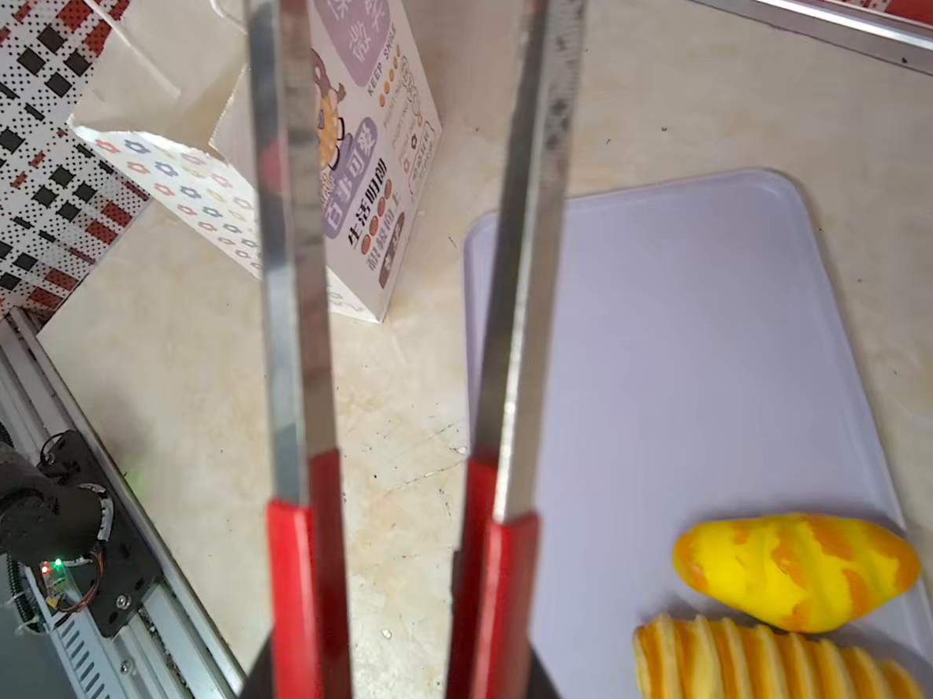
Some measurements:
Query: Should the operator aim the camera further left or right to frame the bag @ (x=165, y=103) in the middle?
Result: left
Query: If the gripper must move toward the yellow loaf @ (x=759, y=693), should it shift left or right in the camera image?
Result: right
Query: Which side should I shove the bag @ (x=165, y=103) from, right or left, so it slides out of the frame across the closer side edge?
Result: right
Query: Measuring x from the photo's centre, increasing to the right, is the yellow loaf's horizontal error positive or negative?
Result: positive
